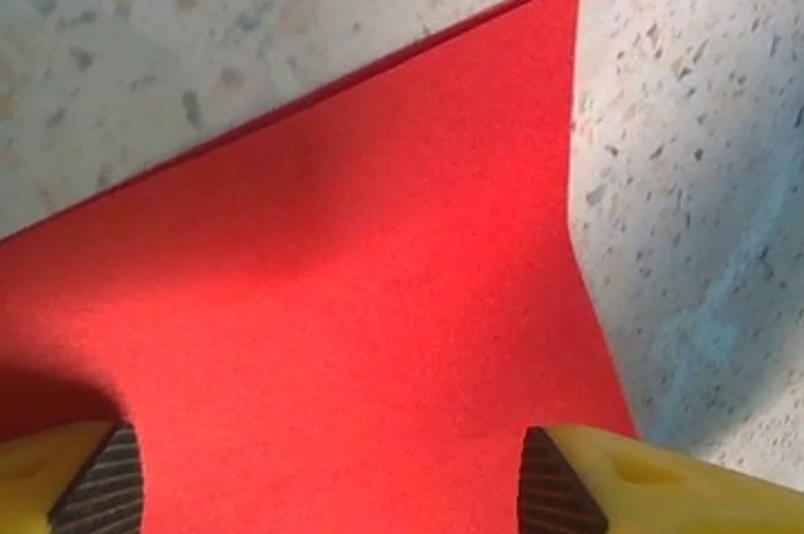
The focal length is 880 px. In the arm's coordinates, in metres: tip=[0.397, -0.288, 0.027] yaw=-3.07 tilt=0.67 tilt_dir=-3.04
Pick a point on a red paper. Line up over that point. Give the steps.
Red paper: at (331, 312)
Where the gripper would land: (259, 399)
Error right in the image ≈ 0.011 m
Error up in the image ≈ 0.008 m
Image right, in the arm's axes = (cos(yaw), sin(yaw)) = (cos(-3.07), sin(-3.07)) = (-0.997, -0.072)
Image up, in the arm's axes = (-sin(yaw), cos(yaw)) = (0.072, -0.997)
Move = error right × image right + error up × image up = 0.011 × (-0.997, -0.072) + 0.008 × (0.072, -0.997) = (-0.010, -0.009) m
Target = tip + move = (0.397, -0.288) + (-0.010, -0.009) = (0.387, -0.297) m
Length of the move = √((-0.010)² + (-0.009)²) = 0.013 m
Lined up before moving (within 0.02 m)? 0.013 < 0.02, so yes
